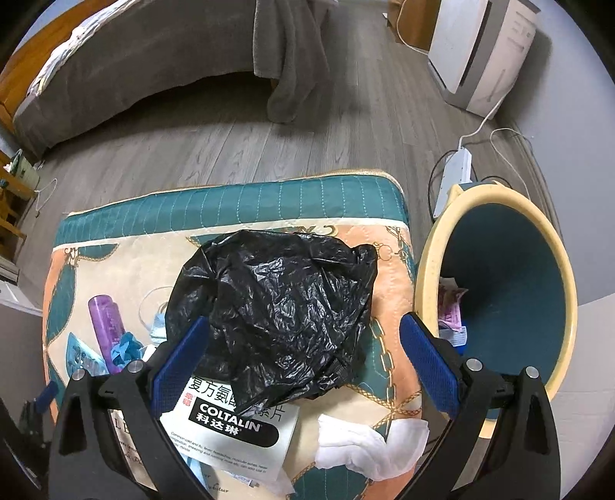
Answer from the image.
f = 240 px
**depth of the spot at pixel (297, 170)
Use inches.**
20.3 in

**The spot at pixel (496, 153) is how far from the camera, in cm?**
53.8 cm

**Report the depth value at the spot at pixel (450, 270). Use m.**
0.349 m

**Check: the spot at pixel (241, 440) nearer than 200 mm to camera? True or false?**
True

